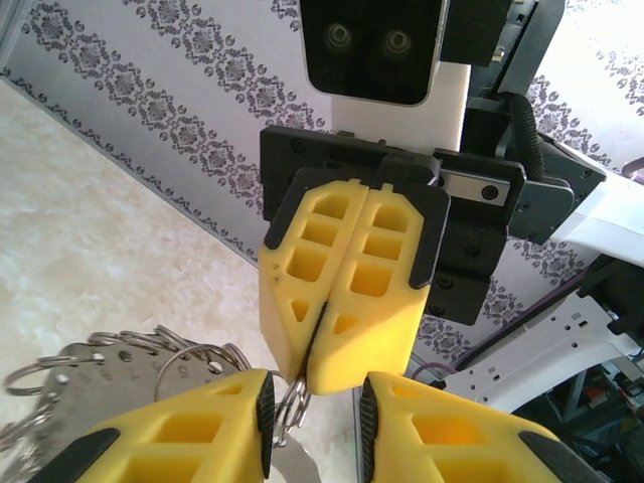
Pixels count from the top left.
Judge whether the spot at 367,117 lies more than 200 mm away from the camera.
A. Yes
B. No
B
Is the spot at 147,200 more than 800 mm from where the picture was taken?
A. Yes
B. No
B
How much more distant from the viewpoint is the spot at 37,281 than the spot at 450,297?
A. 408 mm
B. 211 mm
B
